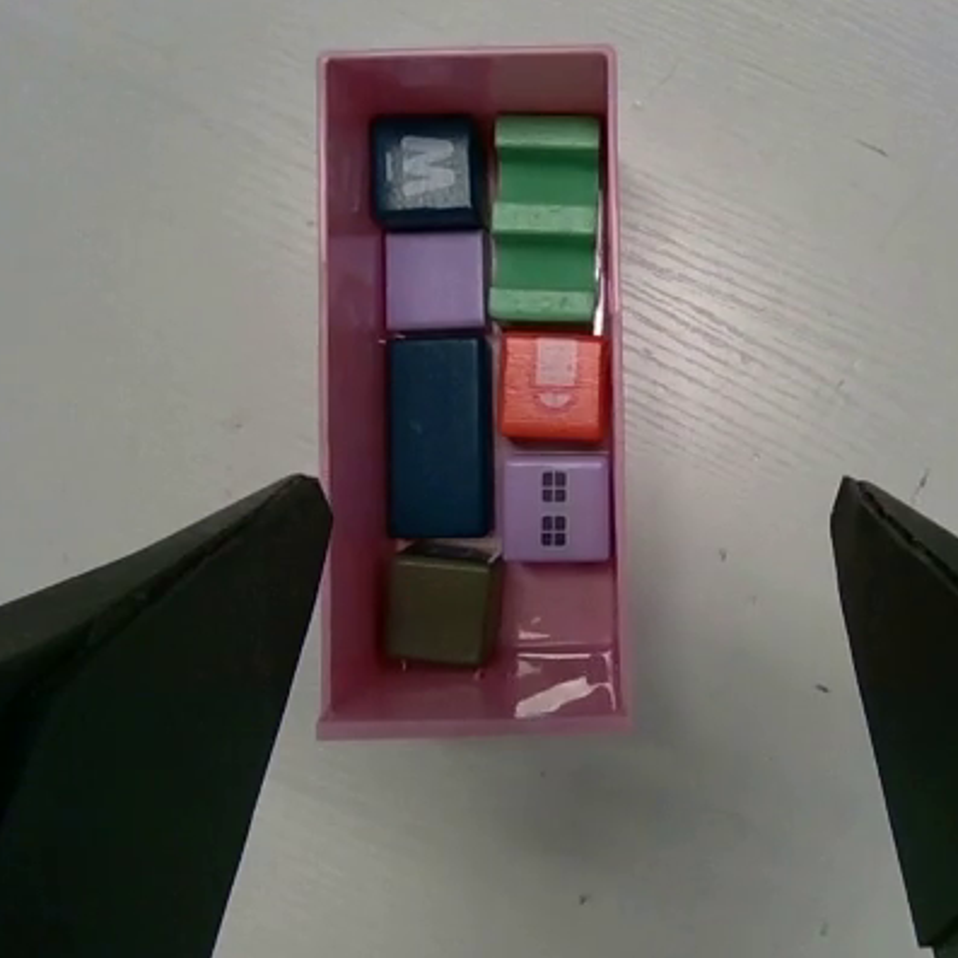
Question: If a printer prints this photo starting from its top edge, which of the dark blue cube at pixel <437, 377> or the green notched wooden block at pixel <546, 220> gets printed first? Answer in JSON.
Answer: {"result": "the green notched wooden block"}

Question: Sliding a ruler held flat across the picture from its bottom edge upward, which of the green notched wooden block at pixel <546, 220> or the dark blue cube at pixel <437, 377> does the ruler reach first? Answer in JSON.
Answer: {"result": "the dark blue cube"}

